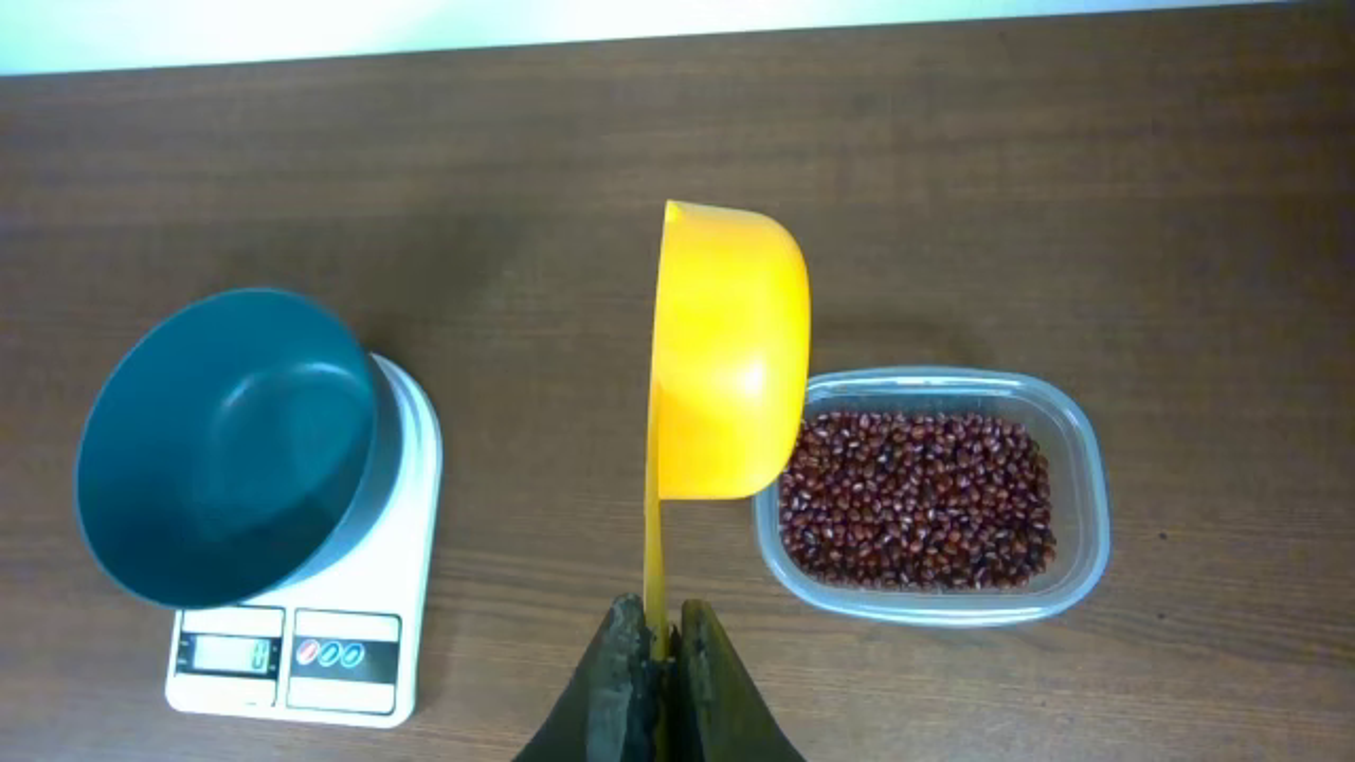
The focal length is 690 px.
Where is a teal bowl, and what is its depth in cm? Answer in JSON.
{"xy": [238, 462], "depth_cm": 41.5}
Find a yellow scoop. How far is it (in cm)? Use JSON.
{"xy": [731, 303], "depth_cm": 11.4}
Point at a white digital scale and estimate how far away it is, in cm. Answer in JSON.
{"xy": [303, 655], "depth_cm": 39.7}
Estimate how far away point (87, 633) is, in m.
0.437
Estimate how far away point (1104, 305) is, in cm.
41.8
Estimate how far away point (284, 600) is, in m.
0.405
